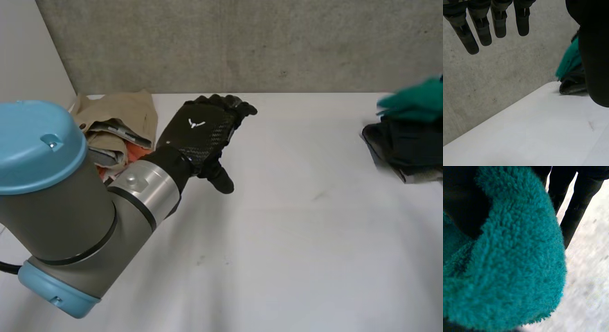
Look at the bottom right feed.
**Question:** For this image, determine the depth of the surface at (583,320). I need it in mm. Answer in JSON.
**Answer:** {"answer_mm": 447}

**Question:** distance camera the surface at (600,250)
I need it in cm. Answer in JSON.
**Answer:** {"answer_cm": 48.2}

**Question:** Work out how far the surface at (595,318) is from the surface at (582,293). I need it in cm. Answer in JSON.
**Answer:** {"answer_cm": 8.4}

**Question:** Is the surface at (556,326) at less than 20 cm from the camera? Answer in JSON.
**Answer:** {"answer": false}

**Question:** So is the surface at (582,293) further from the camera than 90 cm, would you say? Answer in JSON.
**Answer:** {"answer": false}

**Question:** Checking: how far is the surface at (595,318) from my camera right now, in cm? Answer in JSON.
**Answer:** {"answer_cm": 44.5}

